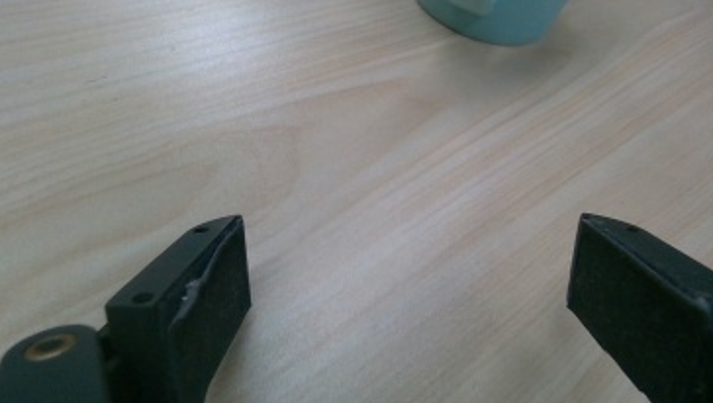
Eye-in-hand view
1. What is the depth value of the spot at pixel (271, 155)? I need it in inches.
approx. 5.3 in
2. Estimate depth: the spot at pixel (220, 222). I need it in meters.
approx. 0.087 m
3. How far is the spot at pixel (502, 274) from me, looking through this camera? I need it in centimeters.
approx. 12.3 cm
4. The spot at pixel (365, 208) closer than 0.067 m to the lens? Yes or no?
no
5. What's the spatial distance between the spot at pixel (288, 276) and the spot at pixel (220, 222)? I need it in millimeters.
approx. 32 mm
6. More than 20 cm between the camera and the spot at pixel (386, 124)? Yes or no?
no
